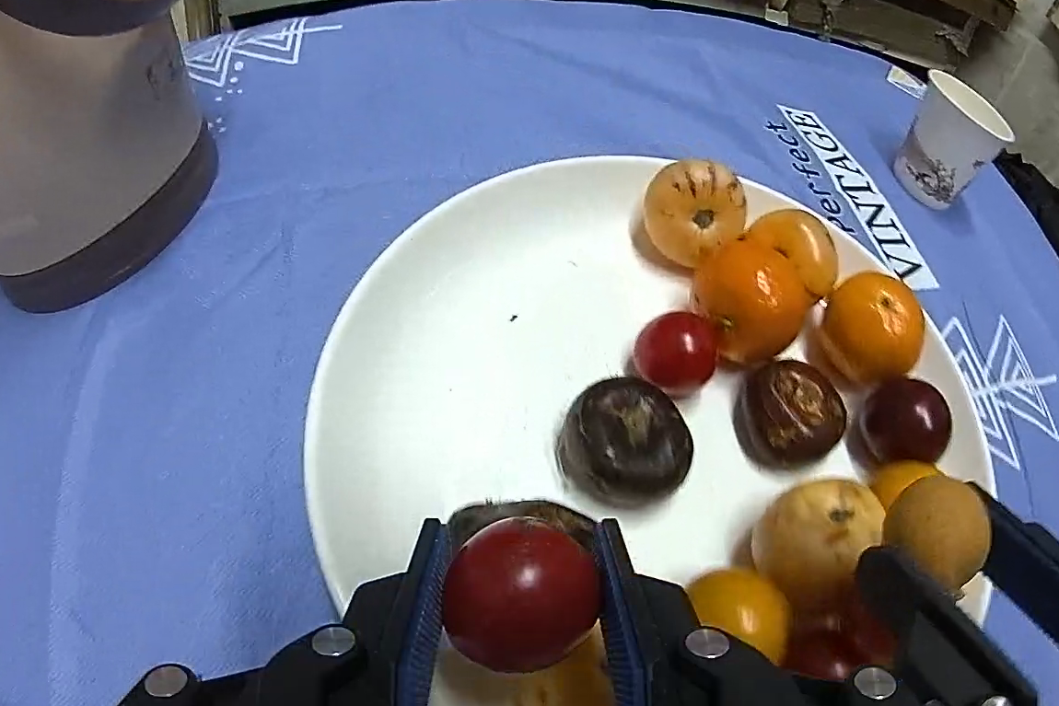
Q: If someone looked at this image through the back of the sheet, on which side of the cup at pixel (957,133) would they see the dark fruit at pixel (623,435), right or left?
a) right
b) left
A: a) right
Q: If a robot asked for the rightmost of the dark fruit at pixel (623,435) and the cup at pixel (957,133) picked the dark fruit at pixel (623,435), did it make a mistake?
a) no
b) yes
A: b) yes
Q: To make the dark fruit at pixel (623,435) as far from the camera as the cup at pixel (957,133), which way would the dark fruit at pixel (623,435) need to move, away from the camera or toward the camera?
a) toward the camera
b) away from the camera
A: b) away from the camera
